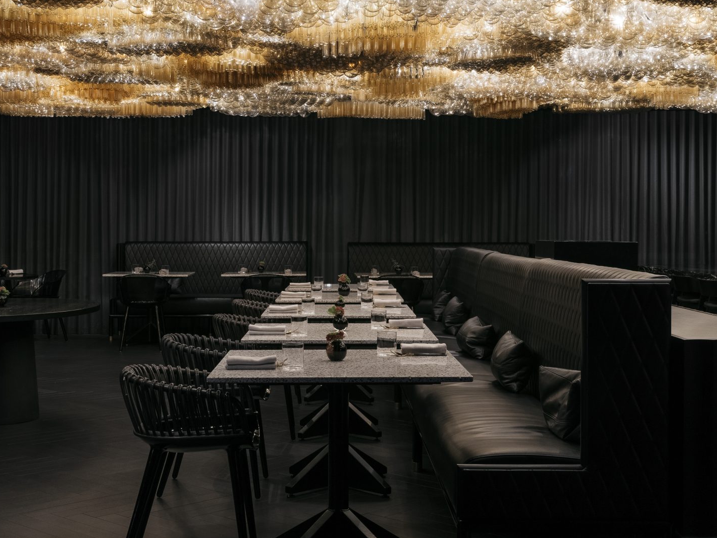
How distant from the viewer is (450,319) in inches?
349

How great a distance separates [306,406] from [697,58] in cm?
451

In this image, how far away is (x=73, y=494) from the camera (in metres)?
5.17

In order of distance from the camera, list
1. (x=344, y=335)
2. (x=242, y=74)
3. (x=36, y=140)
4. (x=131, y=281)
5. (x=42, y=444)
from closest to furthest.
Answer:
(x=344, y=335)
(x=42, y=444)
(x=242, y=74)
(x=131, y=281)
(x=36, y=140)

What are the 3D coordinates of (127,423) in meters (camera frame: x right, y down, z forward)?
(-1.78, 1.19, 7.16)

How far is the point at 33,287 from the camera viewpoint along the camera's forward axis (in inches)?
475

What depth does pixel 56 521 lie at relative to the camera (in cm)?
468

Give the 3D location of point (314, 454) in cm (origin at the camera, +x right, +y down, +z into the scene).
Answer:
(-26, 110, 557)

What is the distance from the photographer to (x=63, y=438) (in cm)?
657

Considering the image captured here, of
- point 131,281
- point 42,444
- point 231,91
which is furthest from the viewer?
point 131,281

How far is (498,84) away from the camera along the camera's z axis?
9212 mm

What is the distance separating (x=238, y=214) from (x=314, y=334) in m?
9.23

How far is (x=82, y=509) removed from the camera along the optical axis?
4.90 meters

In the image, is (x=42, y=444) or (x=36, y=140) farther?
(x=36, y=140)

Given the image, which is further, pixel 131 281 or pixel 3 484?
pixel 131 281

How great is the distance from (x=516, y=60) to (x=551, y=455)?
425 cm

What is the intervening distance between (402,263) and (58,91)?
6.20 metres

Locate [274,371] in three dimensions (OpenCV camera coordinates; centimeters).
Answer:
(-35, 43, 390)

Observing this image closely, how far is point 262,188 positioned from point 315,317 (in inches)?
321

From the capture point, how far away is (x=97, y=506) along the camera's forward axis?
497cm

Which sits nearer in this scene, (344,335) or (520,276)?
(344,335)

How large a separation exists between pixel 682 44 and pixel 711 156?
8099mm

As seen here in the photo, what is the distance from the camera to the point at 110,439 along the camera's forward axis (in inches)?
259
